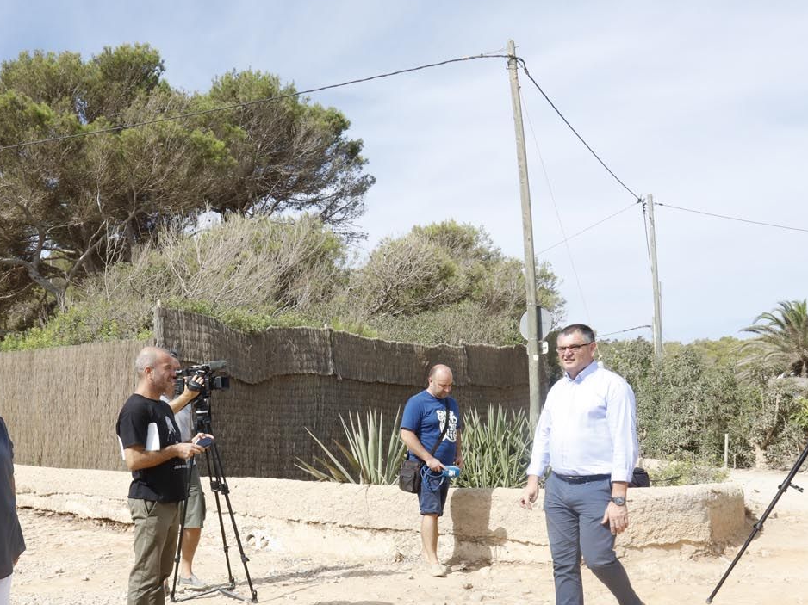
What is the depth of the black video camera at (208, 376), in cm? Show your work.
Edges: (181, 381), (229, 373)
Real size ≈ 30.5 cm
Apparent size = √((229 - 181)² + (381 - 373)²) = 49 px
Focal length ≈ 900 px
Depth = focal length · real size / apparent size = 900 · 30.5 / 49 = 560.2 cm
